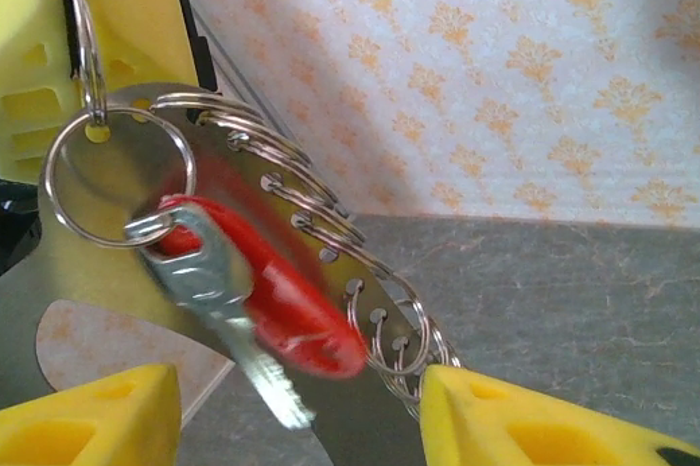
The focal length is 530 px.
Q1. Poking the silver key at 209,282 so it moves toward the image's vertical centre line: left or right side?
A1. left

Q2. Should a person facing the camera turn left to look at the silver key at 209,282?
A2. no

